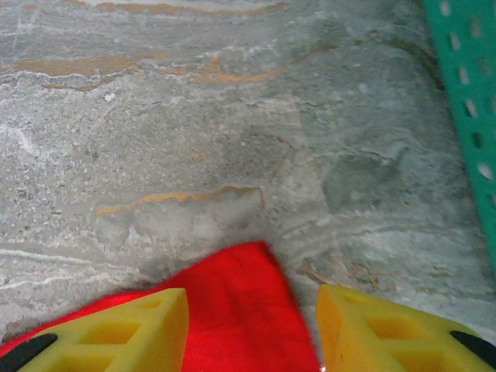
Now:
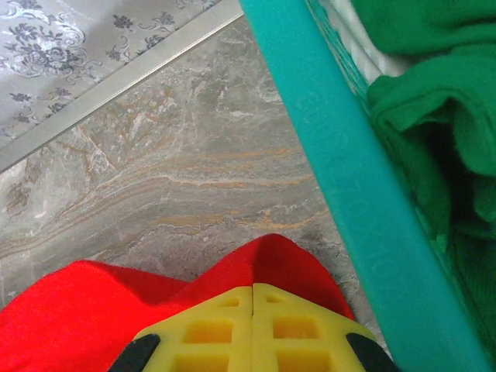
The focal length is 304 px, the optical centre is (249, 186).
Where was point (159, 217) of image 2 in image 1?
[17, 59]
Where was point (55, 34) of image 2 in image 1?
out of view
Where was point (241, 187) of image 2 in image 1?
[171, 15]
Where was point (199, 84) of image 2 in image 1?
out of view
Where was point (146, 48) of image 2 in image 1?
out of view
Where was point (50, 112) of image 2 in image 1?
out of view
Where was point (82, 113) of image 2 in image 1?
out of view
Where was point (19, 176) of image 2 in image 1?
out of view
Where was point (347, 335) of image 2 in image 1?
on the gripper
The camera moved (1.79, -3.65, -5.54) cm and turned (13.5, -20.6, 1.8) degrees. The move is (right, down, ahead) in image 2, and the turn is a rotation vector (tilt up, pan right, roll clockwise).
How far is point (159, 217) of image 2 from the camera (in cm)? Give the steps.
Same point in image 1: (17, 59)
Lens distortion: small
With the camera's turn undone = (17, 59) rotated by (-13.5, 20.6, -1.8) degrees = (163, 155)
Parallax in y = 155 - 217 = -62 px
Pixels from centre = 155 - 186 = -31 px
Depth = (focal length · move down - pixels from centre · move ahead) / parallax = (304 · (-3.65) - (-31) · (-5.54)) / (-62) = (-1109.6 - 171.74) / (-62) = -1281.34 / (-62) = 20.7 cm
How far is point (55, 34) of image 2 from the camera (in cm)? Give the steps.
Same point in image 1: out of view, so can't triangulate
Depth ≈ 21.0 cm
